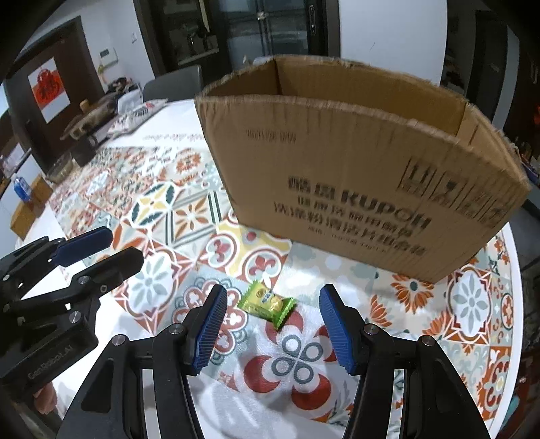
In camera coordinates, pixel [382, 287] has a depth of 0.18 m.
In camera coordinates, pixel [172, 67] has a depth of 1.30 m.
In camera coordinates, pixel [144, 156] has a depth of 0.38 m.
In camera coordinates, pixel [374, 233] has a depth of 0.15 m.
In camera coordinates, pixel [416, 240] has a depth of 0.13 m.
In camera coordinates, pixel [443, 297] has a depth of 0.16 m.
